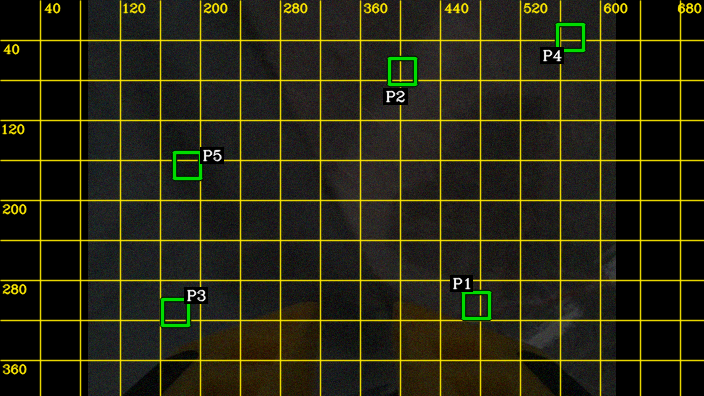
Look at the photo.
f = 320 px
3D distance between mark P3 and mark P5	92 mm
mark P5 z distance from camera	167 mm
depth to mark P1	121 mm
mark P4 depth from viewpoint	96 mm
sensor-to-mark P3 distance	192 mm
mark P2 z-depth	117 mm
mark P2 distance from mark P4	52 mm
